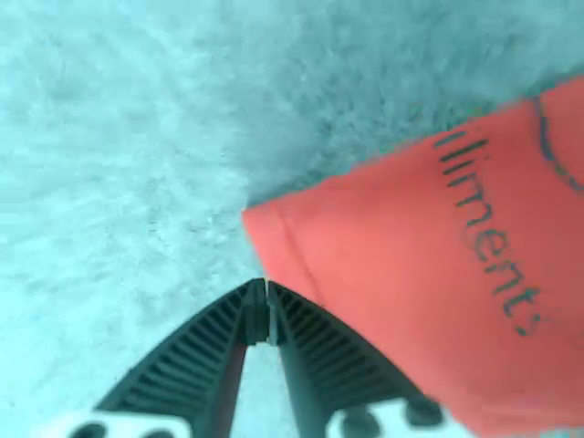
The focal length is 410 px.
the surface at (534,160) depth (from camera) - 15.1 cm
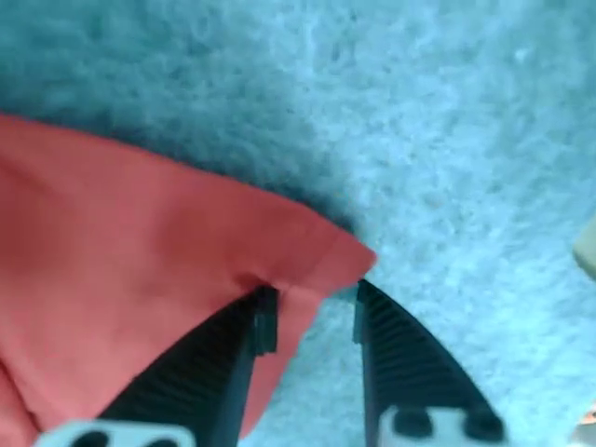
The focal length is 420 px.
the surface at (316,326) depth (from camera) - 13.5 cm
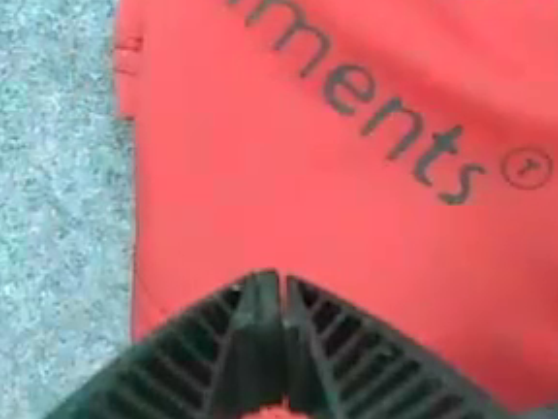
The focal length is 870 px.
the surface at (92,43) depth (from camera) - 22.0 cm
